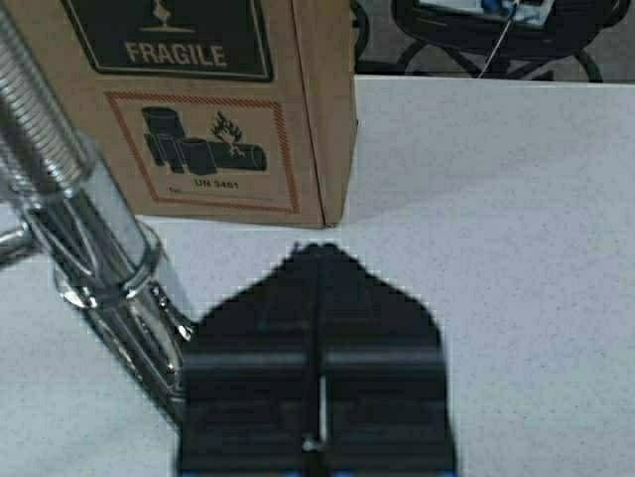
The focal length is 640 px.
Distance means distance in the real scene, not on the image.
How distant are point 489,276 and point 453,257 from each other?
33 mm

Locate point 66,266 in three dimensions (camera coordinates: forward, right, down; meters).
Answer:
(0.203, -0.089, 0.014)

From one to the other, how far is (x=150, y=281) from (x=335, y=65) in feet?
0.949

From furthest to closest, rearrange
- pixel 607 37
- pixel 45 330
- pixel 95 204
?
pixel 607 37 → pixel 45 330 → pixel 95 204

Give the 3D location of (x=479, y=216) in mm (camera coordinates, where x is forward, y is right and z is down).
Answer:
(540, 115, -5)

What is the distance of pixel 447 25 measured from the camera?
3.970ft

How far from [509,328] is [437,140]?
0.203 m

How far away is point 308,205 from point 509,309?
0.586 ft

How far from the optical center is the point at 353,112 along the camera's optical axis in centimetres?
57.7

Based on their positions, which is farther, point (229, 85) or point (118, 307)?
point (229, 85)

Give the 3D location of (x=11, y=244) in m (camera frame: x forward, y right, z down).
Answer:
(0.197, -0.103, 0.007)

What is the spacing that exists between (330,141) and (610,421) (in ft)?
0.907

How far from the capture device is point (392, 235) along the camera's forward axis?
53.5 cm

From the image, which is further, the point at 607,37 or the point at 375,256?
the point at 607,37

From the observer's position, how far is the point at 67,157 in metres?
0.183

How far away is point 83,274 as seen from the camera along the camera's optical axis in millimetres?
207

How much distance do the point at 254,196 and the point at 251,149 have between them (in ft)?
0.181

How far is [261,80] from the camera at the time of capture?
0.422 m

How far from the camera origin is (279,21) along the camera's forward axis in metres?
0.384

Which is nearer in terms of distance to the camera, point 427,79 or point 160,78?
point 160,78

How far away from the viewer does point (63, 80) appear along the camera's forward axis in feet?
1.469

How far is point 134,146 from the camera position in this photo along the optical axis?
0.496m

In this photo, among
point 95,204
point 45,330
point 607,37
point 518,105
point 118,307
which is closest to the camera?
point 95,204
